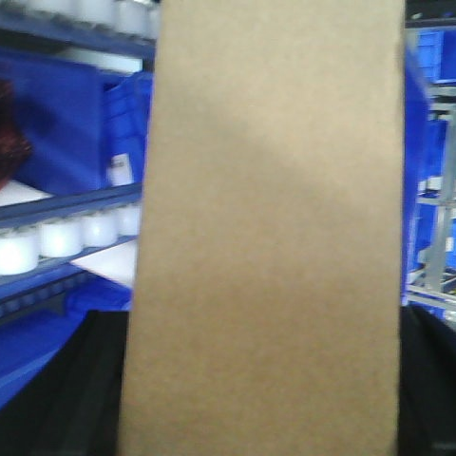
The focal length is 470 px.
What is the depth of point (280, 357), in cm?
8.7
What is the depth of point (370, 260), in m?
0.089
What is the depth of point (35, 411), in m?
0.076
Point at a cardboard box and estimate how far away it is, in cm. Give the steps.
Pixel: (267, 229)
Edge pixels: (142, 225), (401, 231)
Span in the image = sqrt((401 - 142)^2 + (231 - 225)^2) = 259 px
Actual span: about 5.0 cm
Depth = focal length * actual span / span in the image = 470 * 5.0 / 259 = 9.1 cm
